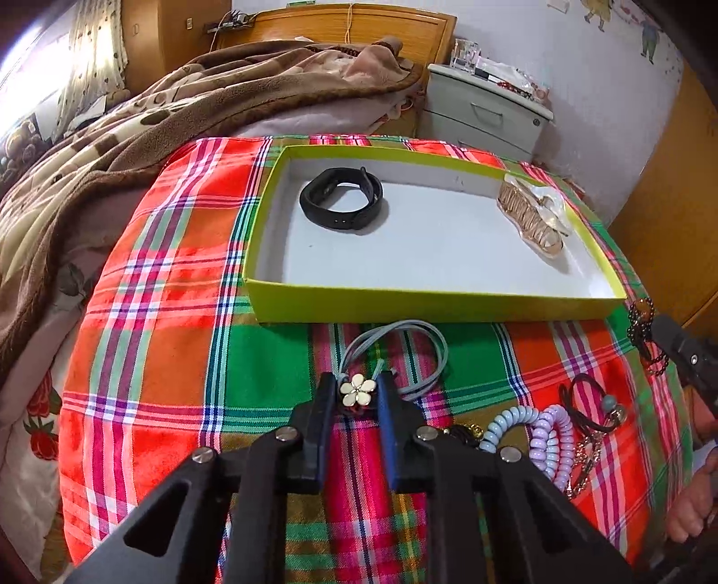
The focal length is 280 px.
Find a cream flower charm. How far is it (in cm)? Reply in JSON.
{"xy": [357, 392], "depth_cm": 12.0}
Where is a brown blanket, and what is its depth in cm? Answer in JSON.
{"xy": [230, 88], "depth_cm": 33.1}
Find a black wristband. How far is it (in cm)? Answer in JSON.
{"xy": [317, 191], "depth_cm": 18.5}
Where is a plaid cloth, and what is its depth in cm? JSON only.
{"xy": [175, 368], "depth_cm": 11.8}
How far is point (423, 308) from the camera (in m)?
0.133
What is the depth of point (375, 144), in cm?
26.4
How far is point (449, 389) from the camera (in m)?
0.131
